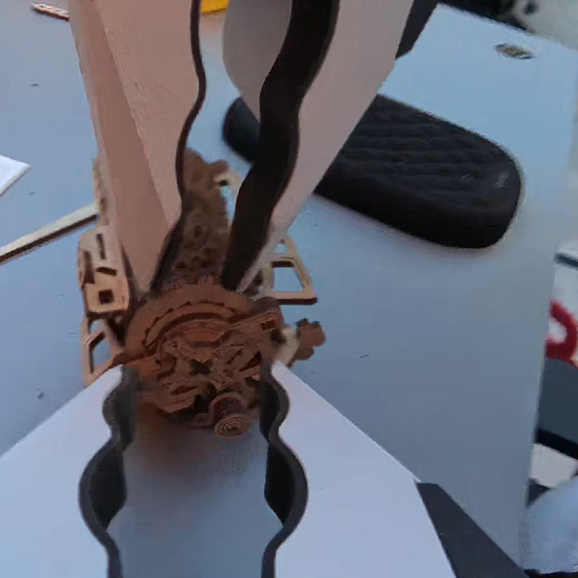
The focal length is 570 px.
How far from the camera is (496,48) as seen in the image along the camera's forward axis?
2.155 feet

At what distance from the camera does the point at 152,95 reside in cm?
12.2

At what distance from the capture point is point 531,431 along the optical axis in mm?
255

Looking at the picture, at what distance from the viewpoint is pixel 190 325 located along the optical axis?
16.4 centimetres

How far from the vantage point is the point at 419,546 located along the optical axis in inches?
3.14

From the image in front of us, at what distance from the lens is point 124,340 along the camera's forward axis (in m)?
0.17

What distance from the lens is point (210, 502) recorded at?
0.18m

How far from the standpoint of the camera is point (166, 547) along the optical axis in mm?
168
